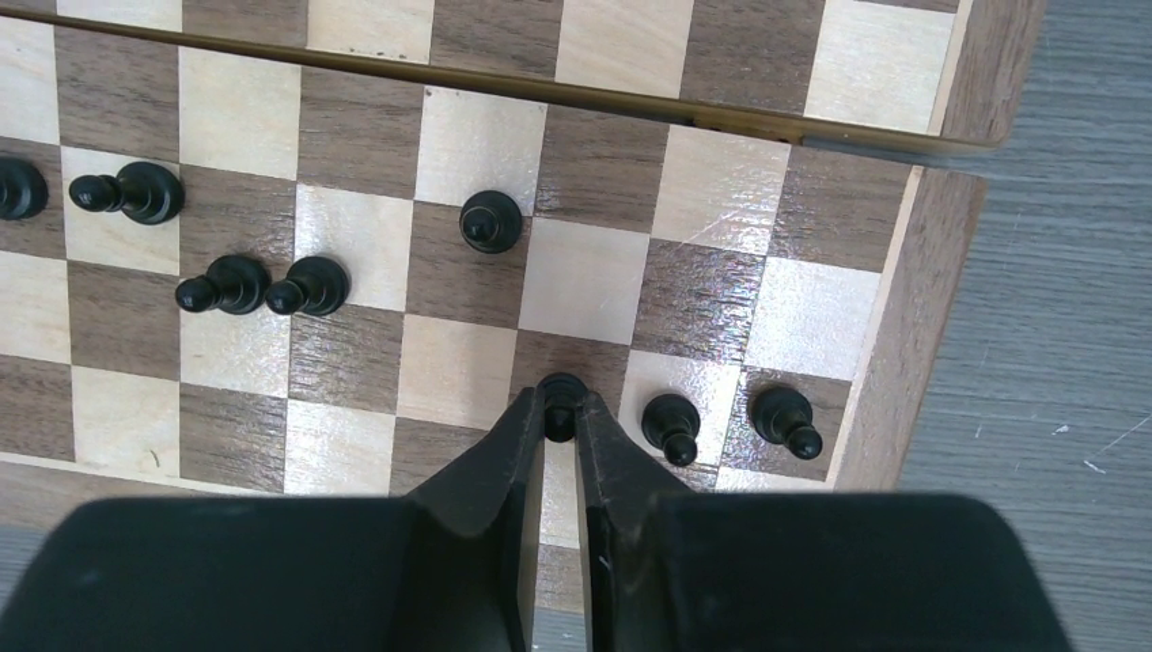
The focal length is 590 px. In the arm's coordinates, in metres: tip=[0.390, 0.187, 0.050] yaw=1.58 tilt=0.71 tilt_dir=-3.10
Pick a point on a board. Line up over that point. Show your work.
Board: pixel (730, 265)
Where the gripper would land: (556, 404)
Error right in the image ≈ 0.044 m
Error up in the image ≈ 0.035 m
Image right, in the arm's axes = (cos(yaw), sin(yaw)) = (cos(1.58), sin(1.58)) = (-0.009, 1.000)
Image up, in the arm's axes = (-sin(yaw), cos(yaw)) = (-1.000, -0.009)
Move = error right × image right + error up × image up = 0.044 × (-0.009, 1.000) + 0.035 × (-1.000, -0.009) = (-0.035, 0.044) m
Goal = tip + move = (0.390, 0.187) + (-0.035, 0.044) = (0.355, 0.231) m
Length of the move = √((-0.035)² + 0.044²) = 0.056 m
Lined up already (within 0.02 m)? 0.056 ≥ 0.02, so no
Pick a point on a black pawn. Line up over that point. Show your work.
Black pawn: pixel (141, 193)
Where the gripper would land: (556, 404)
Error right in the image ≈ -0.101 m
Error up in the image ≈ 0.052 m
Image right, in the arm's axes = (cos(yaw), sin(yaw)) = (cos(1.58), sin(1.58)) = (-0.009, 1.000)
Image up, in the arm's axes = (-sin(yaw), cos(yaw)) = (-1.000, -0.009)
Move = error right × image right + error up × image up = -0.101 × (-0.009, 1.000) + 0.052 × (-1.000, -0.009) = (-0.051, -0.101) m
Goal = tip + move = (0.390, 0.187) + (-0.051, -0.101) = (0.339, 0.086) m
Length of the move = √((-0.051)² + (-0.101)²) = 0.113 m
Lined up already (within 0.02 m)? 0.113 ≥ 0.02, so no
